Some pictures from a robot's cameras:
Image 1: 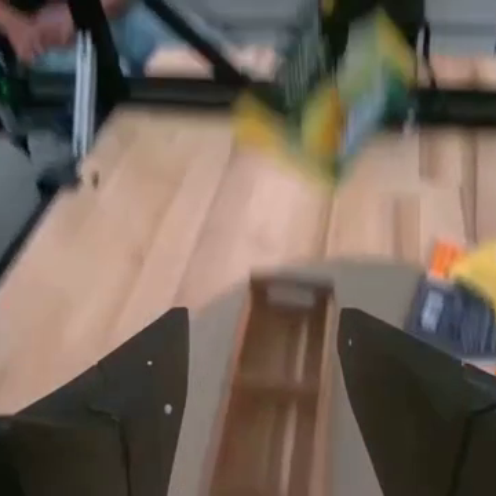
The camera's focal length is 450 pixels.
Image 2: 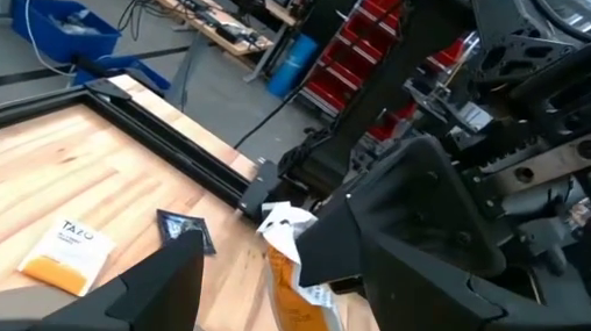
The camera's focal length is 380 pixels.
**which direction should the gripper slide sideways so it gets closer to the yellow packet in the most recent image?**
left

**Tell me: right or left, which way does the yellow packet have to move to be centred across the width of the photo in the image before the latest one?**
left

